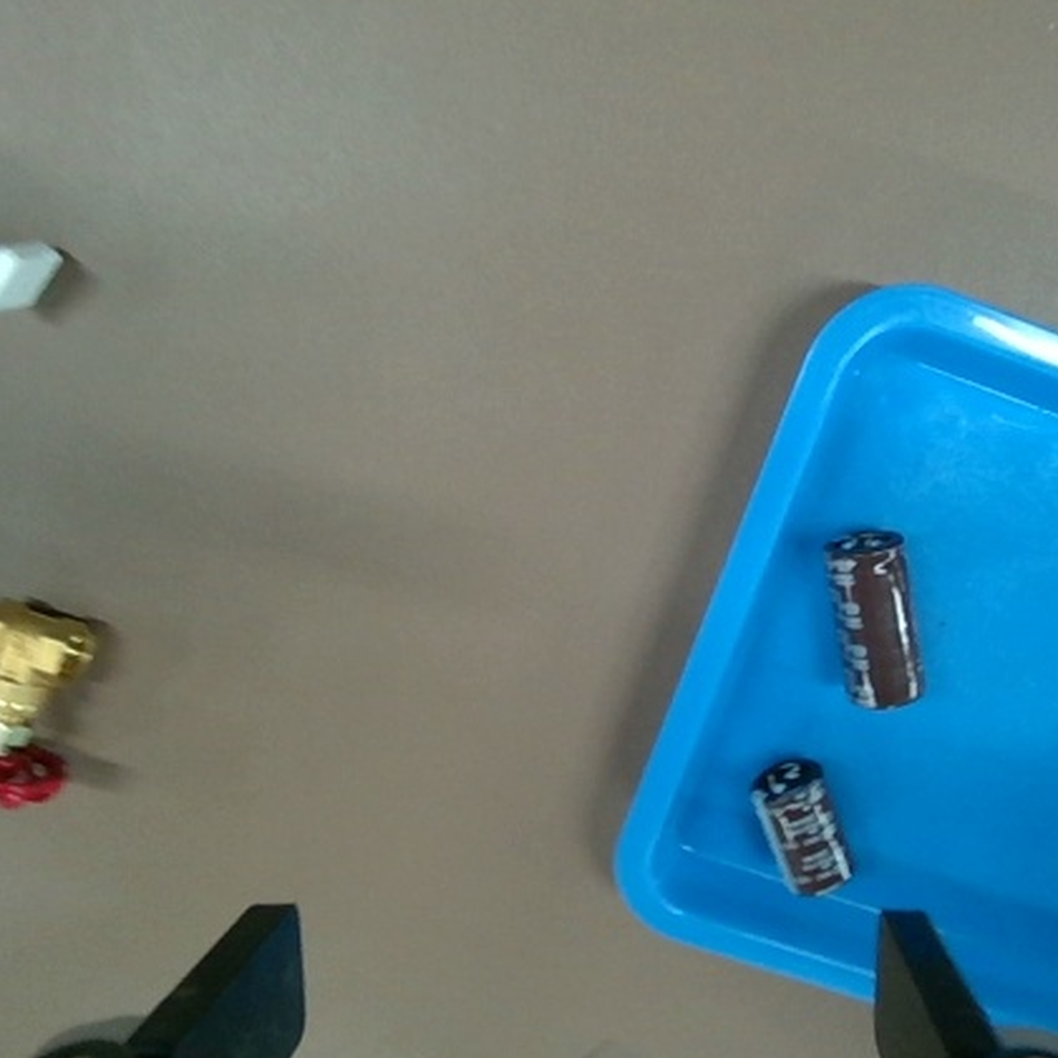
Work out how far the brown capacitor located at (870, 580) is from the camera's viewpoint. 0.345m
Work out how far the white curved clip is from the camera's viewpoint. 0.329m
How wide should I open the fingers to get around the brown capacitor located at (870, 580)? 0.026m
